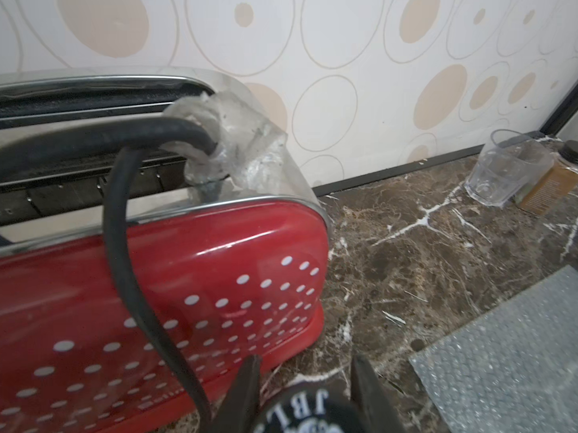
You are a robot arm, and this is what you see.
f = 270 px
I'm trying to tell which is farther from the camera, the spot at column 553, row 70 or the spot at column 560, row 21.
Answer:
The spot at column 553, row 70
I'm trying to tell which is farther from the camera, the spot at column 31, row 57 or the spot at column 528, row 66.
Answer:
The spot at column 528, row 66
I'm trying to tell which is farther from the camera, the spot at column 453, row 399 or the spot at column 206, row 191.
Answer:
The spot at column 453, row 399
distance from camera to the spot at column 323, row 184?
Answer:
Approx. 45.0 cm
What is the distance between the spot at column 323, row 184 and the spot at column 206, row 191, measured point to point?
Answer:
Approx. 34.4 cm
